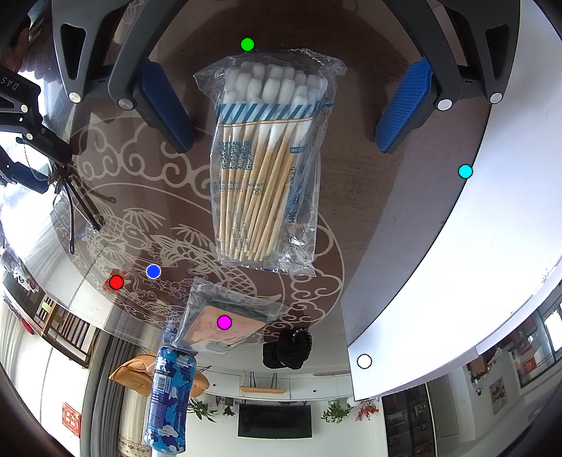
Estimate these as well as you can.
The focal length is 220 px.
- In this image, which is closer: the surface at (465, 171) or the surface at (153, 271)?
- The surface at (465, 171).
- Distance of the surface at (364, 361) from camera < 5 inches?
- No.
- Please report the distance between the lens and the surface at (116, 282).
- About 8 inches.
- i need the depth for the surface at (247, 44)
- About 3 inches.
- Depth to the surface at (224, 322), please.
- About 9 inches.
